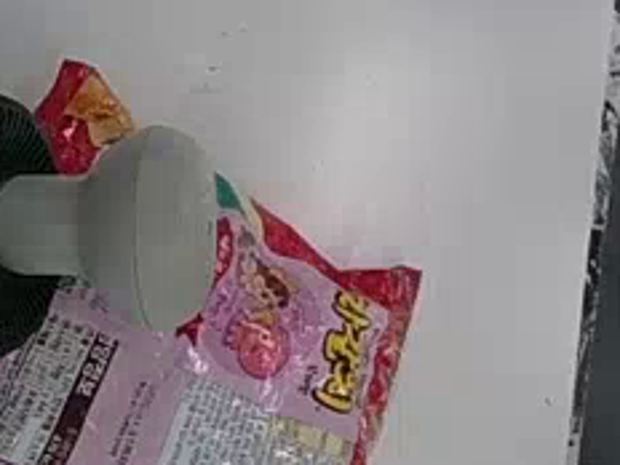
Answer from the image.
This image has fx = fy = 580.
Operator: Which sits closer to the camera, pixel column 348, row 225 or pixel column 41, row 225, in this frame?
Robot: Looks like pixel column 41, row 225.
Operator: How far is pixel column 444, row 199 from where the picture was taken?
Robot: I'd say 433 millimeters.
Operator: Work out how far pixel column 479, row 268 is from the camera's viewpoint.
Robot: It's about 449 millimeters away.
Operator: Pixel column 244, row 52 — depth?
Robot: Looks like 333 millimeters.
